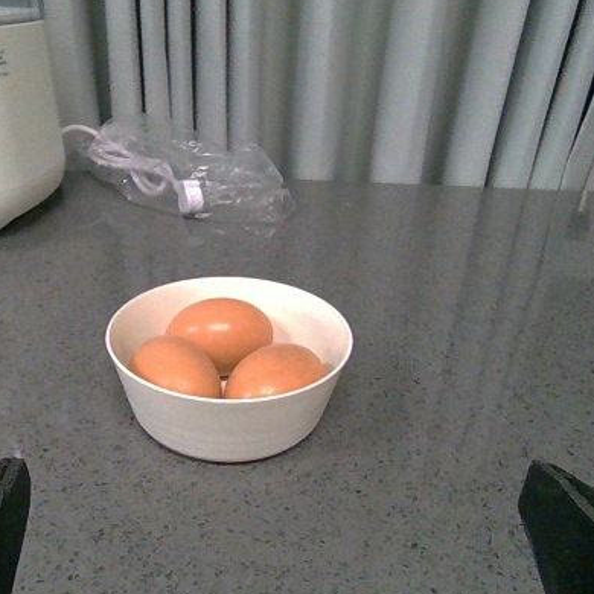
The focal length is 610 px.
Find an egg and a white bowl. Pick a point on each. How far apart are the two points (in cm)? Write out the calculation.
Egg: pixel (277, 369), depth ≈ 27.0 cm
White bowl: pixel (217, 430), depth ≈ 26.1 cm
Difference across the image ≈ 3.7 cm
Depth difference = 27.0 − 26.1 = 0.9 cm
Distance = √(difference across the image² + depth difference²) = √(3.7² + 0.9²) = 3.8 cm
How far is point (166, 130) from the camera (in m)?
0.659
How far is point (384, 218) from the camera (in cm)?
58.9
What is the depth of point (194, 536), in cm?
24.6
